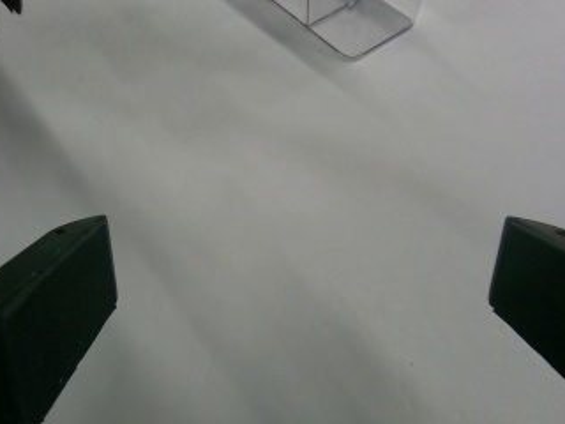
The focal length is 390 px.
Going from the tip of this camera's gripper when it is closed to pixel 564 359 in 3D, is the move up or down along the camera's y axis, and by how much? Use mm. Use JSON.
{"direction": "down", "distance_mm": 22}

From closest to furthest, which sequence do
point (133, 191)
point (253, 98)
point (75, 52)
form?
point (133, 191), point (253, 98), point (75, 52)

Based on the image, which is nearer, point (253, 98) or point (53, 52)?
point (253, 98)

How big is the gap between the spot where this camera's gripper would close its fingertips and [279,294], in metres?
0.07

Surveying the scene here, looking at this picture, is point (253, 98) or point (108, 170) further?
point (253, 98)

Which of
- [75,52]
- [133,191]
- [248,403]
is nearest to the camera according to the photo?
[248,403]

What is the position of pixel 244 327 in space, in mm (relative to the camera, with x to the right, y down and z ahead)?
(-17, 50, 165)

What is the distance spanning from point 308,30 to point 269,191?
0.13 m

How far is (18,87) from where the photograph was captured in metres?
0.23

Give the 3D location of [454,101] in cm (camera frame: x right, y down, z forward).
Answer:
(9.8, -6.3, 22.3)

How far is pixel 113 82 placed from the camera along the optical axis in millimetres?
236

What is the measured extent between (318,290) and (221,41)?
17.7 cm

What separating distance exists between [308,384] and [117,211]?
12.4 cm

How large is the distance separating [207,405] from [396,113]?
176mm

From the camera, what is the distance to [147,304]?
0.17m

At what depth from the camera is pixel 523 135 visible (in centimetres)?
21.0

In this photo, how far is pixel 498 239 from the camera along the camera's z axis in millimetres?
182

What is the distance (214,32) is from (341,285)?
0.620 ft

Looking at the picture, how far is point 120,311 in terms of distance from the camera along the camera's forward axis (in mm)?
169

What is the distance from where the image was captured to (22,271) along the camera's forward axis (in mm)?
63

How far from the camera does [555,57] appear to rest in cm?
23.7

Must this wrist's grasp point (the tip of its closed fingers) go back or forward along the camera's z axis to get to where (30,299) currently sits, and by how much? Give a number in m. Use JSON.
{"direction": "back", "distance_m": 0.054}

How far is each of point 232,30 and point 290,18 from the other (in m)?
0.04

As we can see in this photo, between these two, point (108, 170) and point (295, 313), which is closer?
point (295, 313)

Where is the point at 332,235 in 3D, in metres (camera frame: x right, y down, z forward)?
(0.024, 0.011, 0.184)

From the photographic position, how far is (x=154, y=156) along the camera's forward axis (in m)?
0.21

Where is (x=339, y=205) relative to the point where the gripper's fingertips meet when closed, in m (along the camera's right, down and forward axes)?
(0.025, -0.010, 0.080)
